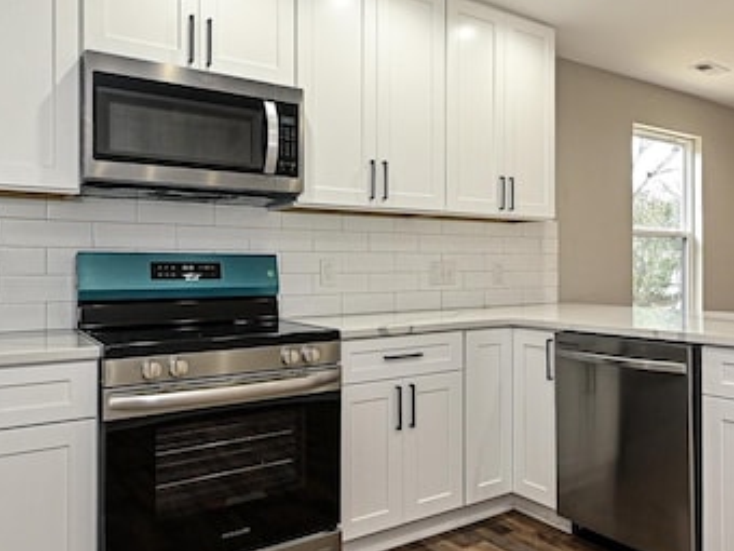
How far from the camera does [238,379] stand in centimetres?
226

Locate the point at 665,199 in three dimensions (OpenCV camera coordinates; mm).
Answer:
(2233, -564, 4817)

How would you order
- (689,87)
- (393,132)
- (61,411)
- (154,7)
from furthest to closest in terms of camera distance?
(689,87), (393,132), (154,7), (61,411)

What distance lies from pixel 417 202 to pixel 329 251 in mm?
468

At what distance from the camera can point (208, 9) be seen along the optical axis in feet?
8.38

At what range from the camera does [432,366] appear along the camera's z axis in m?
2.81

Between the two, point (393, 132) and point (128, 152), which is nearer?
point (128, 152)

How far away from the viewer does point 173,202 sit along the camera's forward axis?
2.78 meters

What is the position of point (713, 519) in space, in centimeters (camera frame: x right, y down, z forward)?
(119, 84, 223)

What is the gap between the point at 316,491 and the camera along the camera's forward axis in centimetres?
243

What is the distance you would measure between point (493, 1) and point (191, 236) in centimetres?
183

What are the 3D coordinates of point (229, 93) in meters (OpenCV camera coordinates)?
(-0.48, -0.66, 2.50)

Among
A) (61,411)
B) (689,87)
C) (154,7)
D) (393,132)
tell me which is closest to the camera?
(61,411)

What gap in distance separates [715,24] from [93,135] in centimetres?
310

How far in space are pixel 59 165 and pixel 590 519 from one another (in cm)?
234

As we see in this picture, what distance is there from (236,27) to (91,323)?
121 cm

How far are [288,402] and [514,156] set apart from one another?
1.79 meters

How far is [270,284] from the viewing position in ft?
9.66

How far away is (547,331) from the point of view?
286 cm

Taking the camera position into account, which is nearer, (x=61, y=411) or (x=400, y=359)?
(x=61, y=411)

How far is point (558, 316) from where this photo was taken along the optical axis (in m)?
3.04

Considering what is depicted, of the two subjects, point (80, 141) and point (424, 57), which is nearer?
point (80, 141)

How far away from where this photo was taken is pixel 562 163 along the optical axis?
410 centimetres
